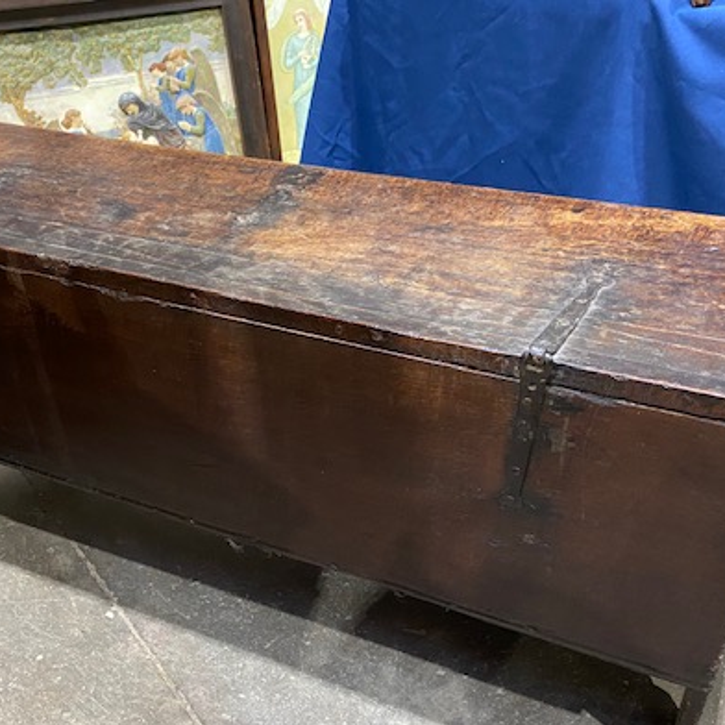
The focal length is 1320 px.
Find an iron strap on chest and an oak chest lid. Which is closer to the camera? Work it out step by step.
Iron strap on chest: pixel (544, 378), depth ≈ 130.8 cm
Oak chest lid: pixel (387, 265), depth ≈ 148.5 cm
Comparison: 130.8 < 148.5
Answer: iron strap on chest
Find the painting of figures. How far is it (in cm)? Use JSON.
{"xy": [113, 80], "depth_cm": 257.1}
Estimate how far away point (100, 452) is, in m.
1.671
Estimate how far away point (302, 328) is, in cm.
140.7
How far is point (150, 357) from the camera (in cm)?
153.7
